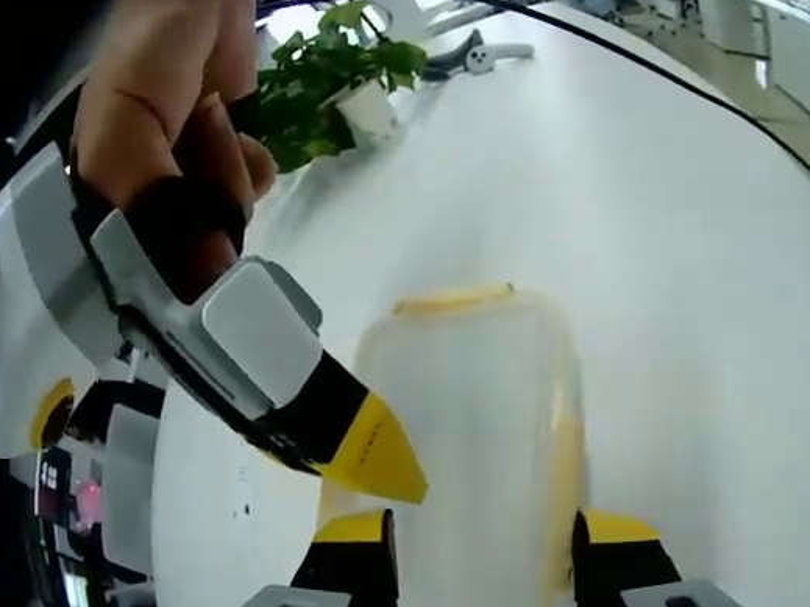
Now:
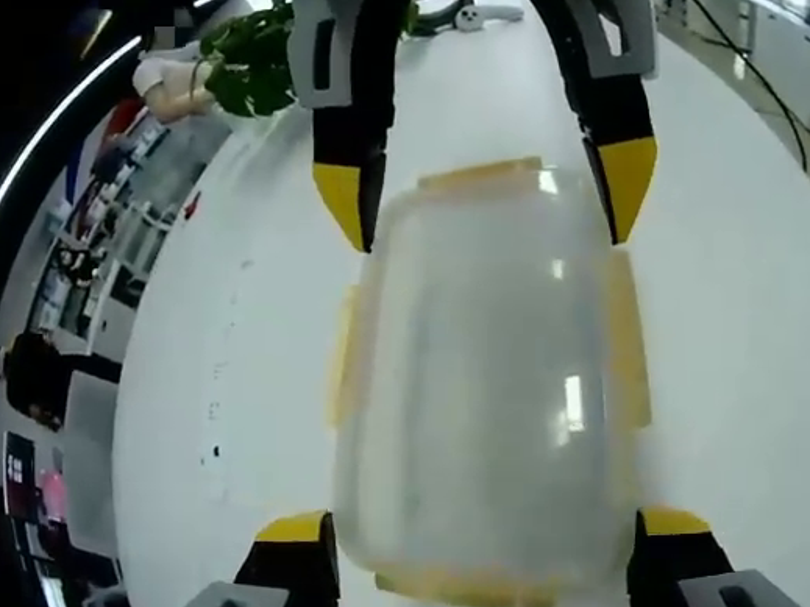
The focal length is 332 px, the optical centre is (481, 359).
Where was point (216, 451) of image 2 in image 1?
[246, 509]
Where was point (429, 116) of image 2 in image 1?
[436, 185]
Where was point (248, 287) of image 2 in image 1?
hidden
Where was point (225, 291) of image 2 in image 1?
hidden
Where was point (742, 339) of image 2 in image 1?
[736, 454]
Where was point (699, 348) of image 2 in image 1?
[686, 468]
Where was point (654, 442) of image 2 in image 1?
hidden
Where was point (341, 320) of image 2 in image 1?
hidden
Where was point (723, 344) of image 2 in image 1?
[713, 461]
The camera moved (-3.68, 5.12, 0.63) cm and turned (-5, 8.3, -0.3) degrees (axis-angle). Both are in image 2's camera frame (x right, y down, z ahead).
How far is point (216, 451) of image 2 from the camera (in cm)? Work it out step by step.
In image 1: (246, 509)
Lens distortion: too large to triangulate
Depth ≈ 23.0 cm
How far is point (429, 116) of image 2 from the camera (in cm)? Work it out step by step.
In image 1: (436, 185)
Lens distortion: too large to triangulate
Depth ≈ 29.2 cm
